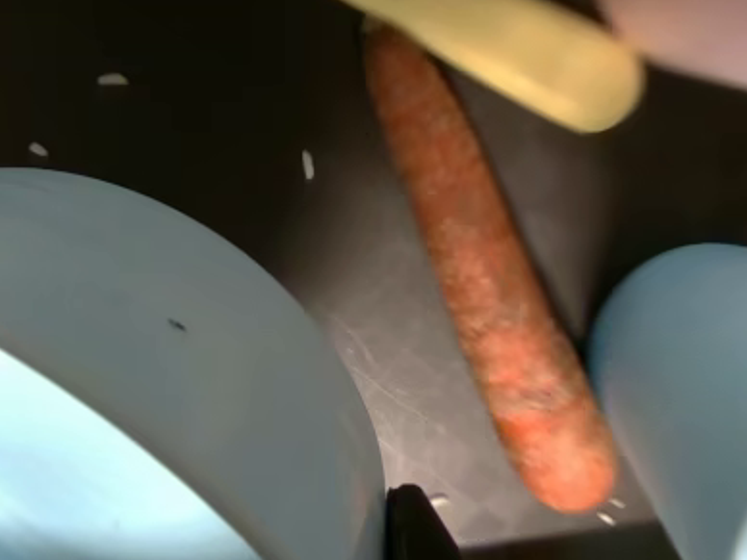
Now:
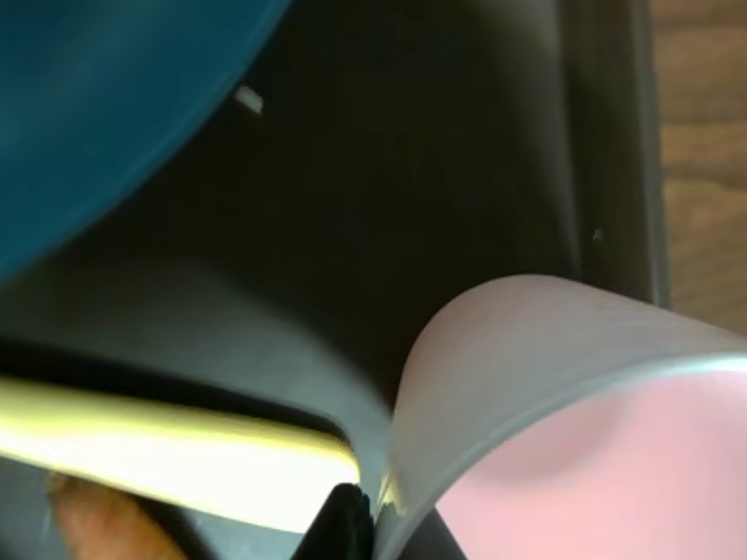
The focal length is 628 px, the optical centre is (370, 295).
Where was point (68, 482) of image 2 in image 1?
[384, 28]
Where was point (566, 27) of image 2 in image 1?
out of view
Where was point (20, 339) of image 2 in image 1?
out of view
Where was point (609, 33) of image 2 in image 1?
out of view
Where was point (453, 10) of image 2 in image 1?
out of view
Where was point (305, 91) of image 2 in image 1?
out of view
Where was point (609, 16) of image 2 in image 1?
out of view
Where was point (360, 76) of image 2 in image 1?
out of view
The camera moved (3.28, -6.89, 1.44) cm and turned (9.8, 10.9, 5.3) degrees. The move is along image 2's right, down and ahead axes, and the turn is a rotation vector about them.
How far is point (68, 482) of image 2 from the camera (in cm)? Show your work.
Match in image 1: (384, 28)
Lens distortion: small
With the camera's turn undone = (384, 28) rotated by (-9.8, -10.9, -5.3) degrees = (247, 149)
Disparity in y = 149 - 482 = -333 px
Pixels from centre = 149 - 295 = -146 px
Depth = (focal length * move down - pixels from centre * move ahead) / disparity = (628 * (-6.89) - (-146) * 1.44) / (-333) = (-4326.92 - (-210.24)) / (-333) = -4116.68 / (-333) = 12.4 cm
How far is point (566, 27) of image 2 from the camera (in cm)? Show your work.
Match in image 1: out of view, so can't triangulate
Depth by eye: about 15.1 cm
